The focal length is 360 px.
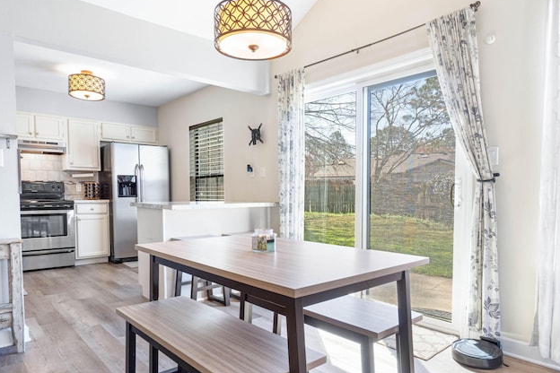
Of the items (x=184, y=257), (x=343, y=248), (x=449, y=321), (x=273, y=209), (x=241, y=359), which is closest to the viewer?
(x=241, y=359)

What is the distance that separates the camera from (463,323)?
253 cm

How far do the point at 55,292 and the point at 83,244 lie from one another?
1481 mm

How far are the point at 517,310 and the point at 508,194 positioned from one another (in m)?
0.76

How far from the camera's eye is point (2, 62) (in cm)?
260

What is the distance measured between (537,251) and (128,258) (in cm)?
514

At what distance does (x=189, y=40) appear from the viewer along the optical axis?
11.5 feet

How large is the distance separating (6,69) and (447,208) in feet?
11.2

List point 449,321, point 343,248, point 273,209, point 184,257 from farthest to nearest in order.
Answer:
point 273,209 > point 449,321 > point 343,248 > point 184,257

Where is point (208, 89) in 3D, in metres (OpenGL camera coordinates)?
(-1.03, 1.41, -5.17)

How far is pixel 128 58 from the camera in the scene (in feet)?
10.2

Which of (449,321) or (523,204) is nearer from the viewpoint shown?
(523,204)

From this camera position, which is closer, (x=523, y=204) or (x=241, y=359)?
(x=241, y=359)

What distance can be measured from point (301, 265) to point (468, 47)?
1947 mm

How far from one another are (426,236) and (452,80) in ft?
3.93

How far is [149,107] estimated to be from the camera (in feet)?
20.7

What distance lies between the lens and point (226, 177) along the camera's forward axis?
4.86 meters

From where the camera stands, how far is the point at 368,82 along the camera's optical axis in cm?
319

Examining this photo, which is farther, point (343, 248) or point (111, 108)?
point (111, 108)

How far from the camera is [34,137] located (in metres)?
5.08

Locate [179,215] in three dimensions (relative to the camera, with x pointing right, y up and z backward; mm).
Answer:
(-968, -282, -3471)

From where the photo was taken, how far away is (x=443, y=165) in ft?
9.00

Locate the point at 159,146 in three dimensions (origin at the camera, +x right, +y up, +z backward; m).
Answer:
(-1.98, 0.65, -5.87)
